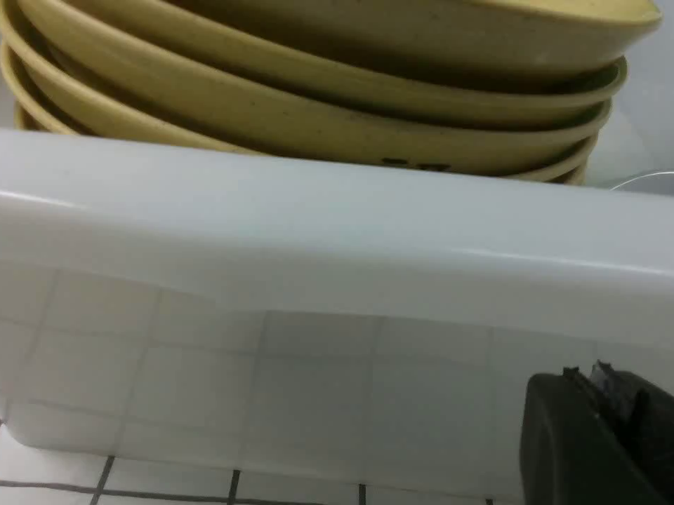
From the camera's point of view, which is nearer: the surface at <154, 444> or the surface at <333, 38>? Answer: The surface at <333, 38>, it seems.
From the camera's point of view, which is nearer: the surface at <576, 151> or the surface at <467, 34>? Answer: The surface at <467, 34>, it seems.
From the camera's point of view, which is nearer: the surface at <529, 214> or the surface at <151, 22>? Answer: The surface at <529, 214>, it seems.
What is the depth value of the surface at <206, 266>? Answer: The depth is 99 mm.
